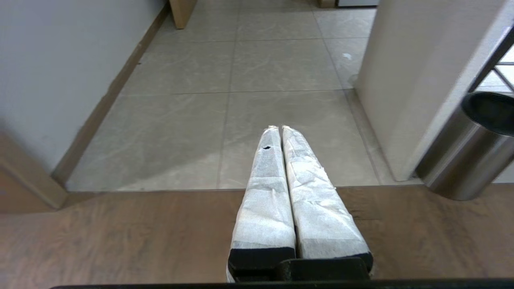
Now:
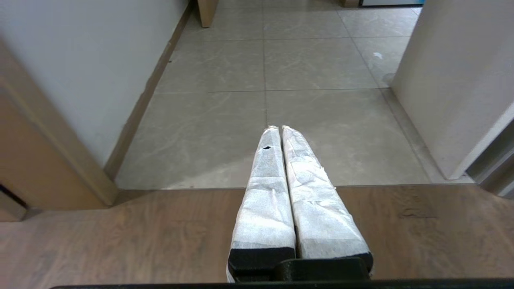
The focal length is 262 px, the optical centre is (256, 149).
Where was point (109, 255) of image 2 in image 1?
[50, 258]
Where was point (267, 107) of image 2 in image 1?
[229, 109]
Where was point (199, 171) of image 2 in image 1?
[152, 173]
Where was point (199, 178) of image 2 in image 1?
[150, 180]
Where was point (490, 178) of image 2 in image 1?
[438, 180]
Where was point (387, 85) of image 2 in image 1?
[352, 86]
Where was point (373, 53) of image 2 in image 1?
[343, 54]
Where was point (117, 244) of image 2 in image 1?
[60, 247]
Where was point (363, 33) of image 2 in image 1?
[336, 34]
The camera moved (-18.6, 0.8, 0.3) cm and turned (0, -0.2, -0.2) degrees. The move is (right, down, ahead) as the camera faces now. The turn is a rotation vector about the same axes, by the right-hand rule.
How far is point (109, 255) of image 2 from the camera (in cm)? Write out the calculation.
Same point in image 1: (50, 258)
Lens distortion: small
Without the rotation = (50, 258) rotated by (0, 0.2, 0.2) degrees = (51, 257)
Parallax in x = 51 − 109 = -58 px
Pixels from centre = 51 − 256 = -205 px
Depth = (focal length × move right − pixels from centre × move ahead) ÷ parallax = (262 × (-18.6) − (-205) × 0.3) ÷ (-58) = (-4873.2 − (-61.5)) ÷ (-58) = -4811.7 ÷ (-58) = 83.0 cm
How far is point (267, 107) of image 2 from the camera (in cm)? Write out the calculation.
Same point in image 1: (229, 109)
Lens distortion: small
Without the rotation = (229, 109) rotated by (0, 0.2, 0.2) degrees = (230, 109)
Parallax in x = 230 − 267 = -37 px
Pixels from centre = 230 − 256 = -26 px
Depth = (focal length × move right − pixels from centre × move ahead) ÷ parallax = (262 × (-18.6) − (-26) × 0.3) ÷ (-37) = (-4873.2 − (-7.8)) ÷ (-37) = -4865.4 ÷ (-37) = 131.5 cm
